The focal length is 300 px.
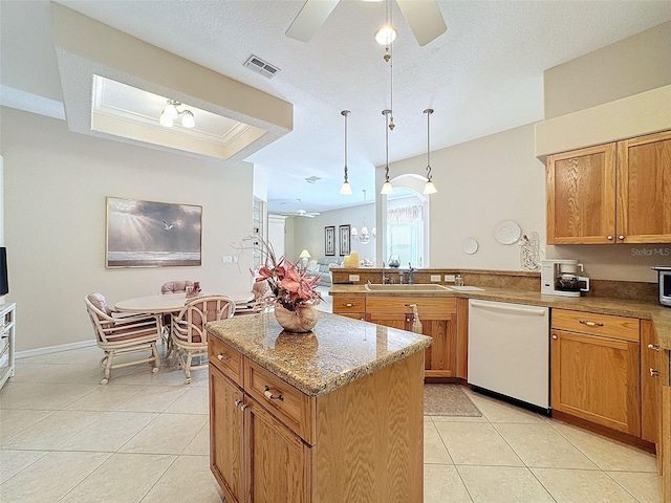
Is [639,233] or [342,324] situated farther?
[639,233]

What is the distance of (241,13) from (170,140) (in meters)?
2.47

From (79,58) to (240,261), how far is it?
11.7ft

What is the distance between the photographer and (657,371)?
153 centimetres

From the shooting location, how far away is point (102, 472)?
1698mm

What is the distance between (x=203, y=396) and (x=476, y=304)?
2527 mm

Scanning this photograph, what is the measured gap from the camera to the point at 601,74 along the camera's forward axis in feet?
7.53

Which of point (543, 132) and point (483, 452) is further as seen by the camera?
point (543, 132)

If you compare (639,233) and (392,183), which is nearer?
(639,233)

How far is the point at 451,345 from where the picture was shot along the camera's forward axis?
276 centimetres

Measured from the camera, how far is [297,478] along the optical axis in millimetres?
925

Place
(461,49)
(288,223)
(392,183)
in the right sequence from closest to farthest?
(461,49) → (392,183) → (288,223)

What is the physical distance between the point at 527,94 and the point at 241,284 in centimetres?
477

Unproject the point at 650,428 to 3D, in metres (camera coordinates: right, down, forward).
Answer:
(1.90, 1.06, 1.78)

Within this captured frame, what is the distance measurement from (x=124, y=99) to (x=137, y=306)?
2190 millimetres

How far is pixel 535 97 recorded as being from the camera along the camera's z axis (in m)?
3.01

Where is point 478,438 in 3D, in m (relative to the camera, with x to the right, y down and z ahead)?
(0.97, 1.27, 2.00)

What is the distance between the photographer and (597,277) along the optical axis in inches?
96.3

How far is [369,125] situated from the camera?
3.61 metres

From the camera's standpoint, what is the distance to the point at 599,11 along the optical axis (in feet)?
6.28

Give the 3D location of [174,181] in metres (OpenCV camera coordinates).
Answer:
(-2.43, -1.05, 4.47)

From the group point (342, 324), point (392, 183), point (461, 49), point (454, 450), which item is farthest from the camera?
point (392, 183)

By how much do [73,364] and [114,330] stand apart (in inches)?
37.6
